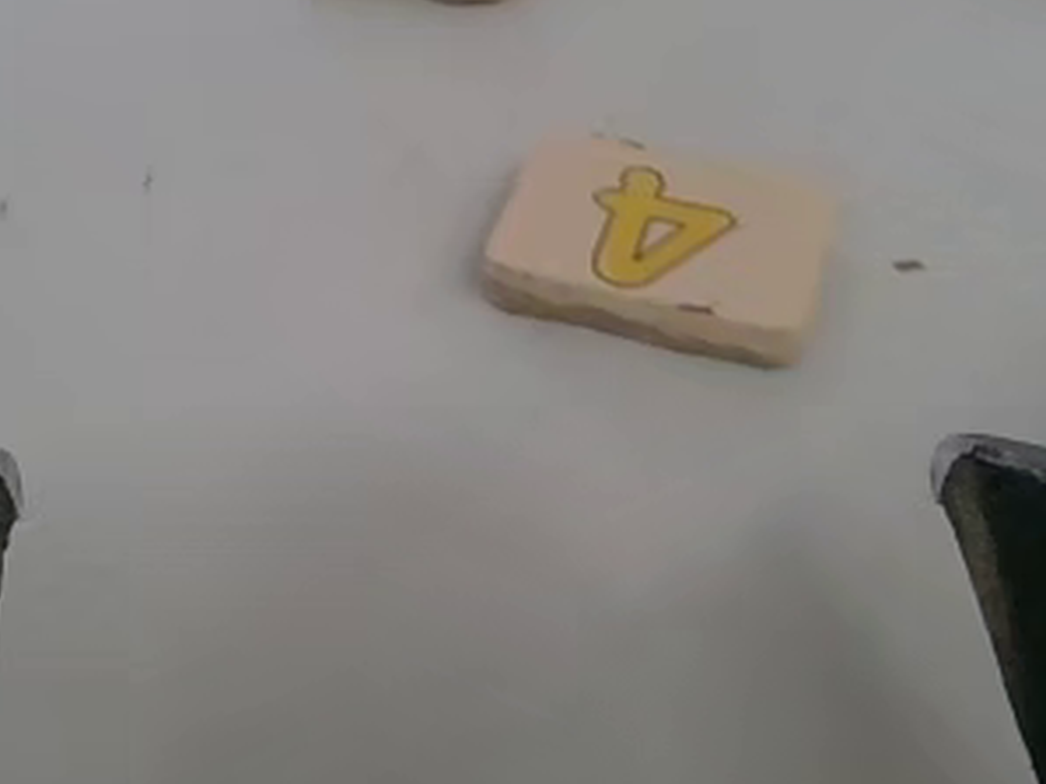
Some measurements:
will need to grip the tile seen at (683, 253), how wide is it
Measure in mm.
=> 35 millimetres
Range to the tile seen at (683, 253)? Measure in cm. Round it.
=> 15 centimetres
